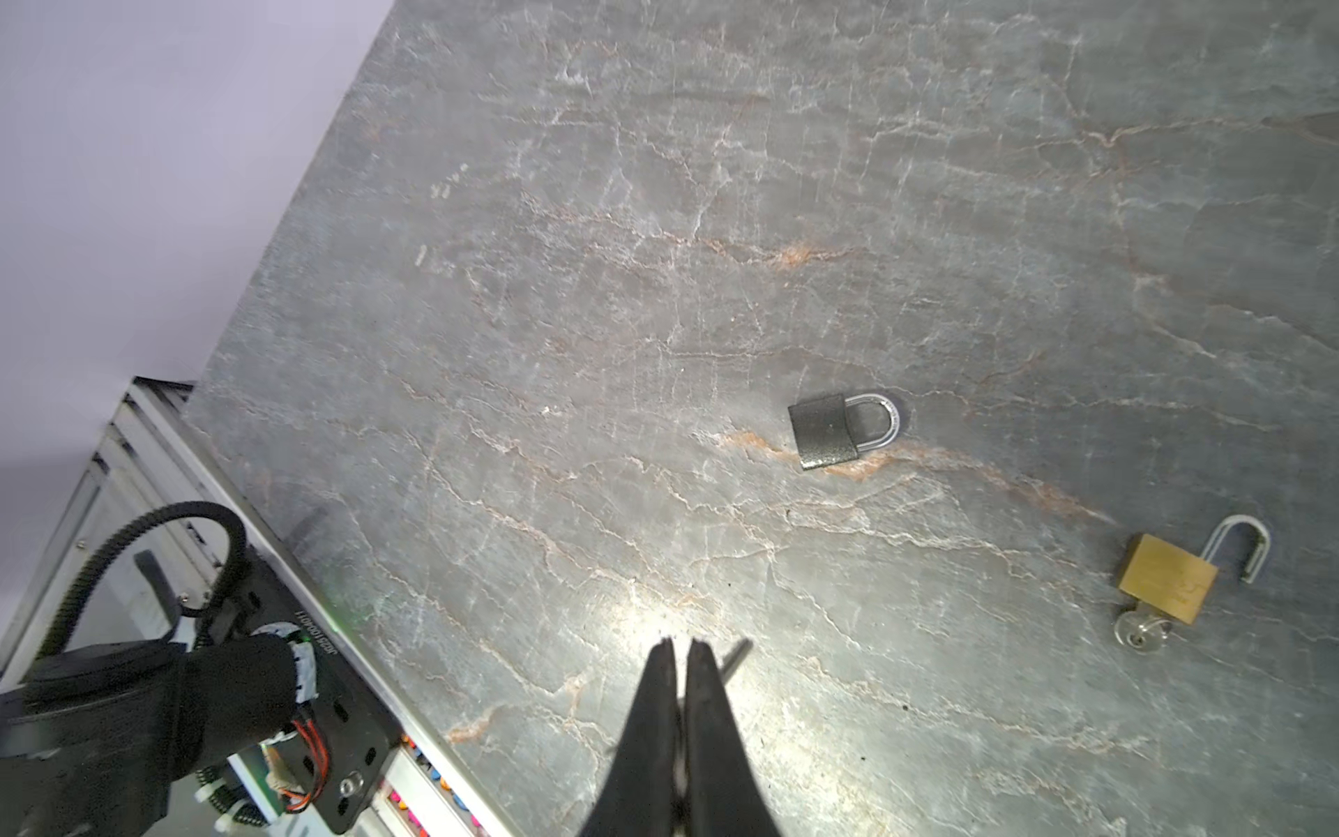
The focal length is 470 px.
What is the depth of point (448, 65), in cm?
37.3
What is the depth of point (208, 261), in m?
0.427
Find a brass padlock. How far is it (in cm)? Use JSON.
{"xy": [1169, 577], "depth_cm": 18.8}
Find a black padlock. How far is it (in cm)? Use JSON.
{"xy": [825, 443], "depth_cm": 23.3}
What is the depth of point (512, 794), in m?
0.271
